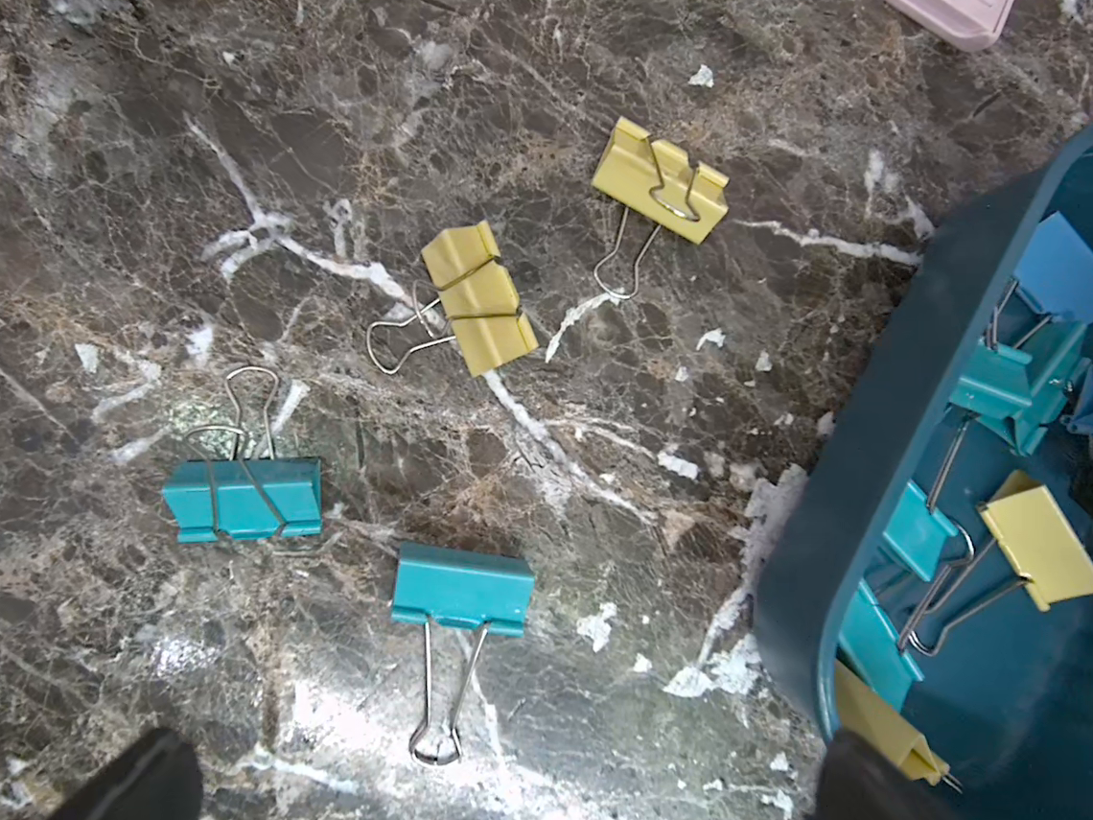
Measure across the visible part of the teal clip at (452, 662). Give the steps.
Real size ≈ 8.2 cm
Endpoints: (436, 766), (469, 552)
Size in pixels = √((469 − 436)² + (766 − 552)²) = 217 px
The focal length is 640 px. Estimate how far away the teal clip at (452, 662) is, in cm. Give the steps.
Distance from the camera = focal length × real size ÷ size in pixels = 640 × 8.2 ÷ 217 = 24.2 cm
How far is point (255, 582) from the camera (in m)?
0.241
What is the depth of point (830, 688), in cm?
20.4
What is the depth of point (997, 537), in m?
0.269
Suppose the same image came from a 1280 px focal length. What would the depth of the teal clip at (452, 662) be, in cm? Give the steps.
Distance from the camera = focal length × real size ÷ size in pixels = 1280 × 8.2 ÷ 217 = 48.4 cm
